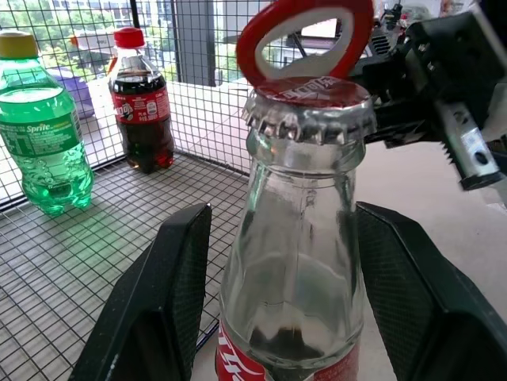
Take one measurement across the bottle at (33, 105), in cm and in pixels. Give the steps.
Real size ≈ 15.7 cm
Endpoints: (15, 31), (61, 213)
Apparent size = √((61 - 15)² + (213 - 31)²) = 188 px
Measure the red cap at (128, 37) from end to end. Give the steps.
Real size ≈ 2.8 cm
Endpoints: (114, 37), (142, 37)
Apparent size = 142 - 114 = 28 px
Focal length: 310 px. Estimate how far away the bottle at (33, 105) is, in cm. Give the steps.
Depth = focal length · real size / apparent size = 310 · 15.7 / 188 = 25.9 cm
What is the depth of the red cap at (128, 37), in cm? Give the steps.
Depth = focal length · real size / apparent size = 310 · 2.8 / 28 = 31.0 cm
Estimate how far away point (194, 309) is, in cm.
8.2
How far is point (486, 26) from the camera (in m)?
0.140
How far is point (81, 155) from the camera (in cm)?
28.8
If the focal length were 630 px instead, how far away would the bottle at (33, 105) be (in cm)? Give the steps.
Depth = focal length · real size / apparent size = 630 · 15.7 / 188 = 52.6 cm
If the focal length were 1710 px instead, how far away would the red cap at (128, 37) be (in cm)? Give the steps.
Depth = focal length · real size / apparent size = 1710 · 2.8 / 28 = 171.0 cm
